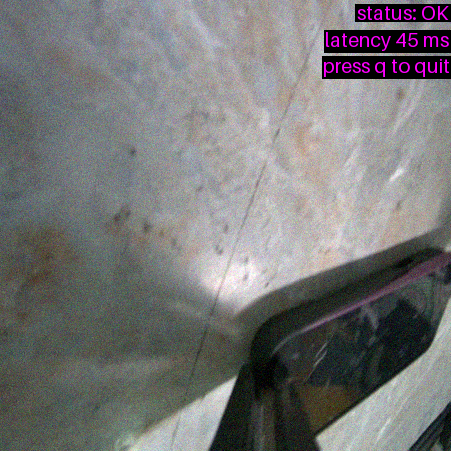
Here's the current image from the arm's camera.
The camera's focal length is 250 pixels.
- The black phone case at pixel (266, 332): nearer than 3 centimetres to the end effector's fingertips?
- yes
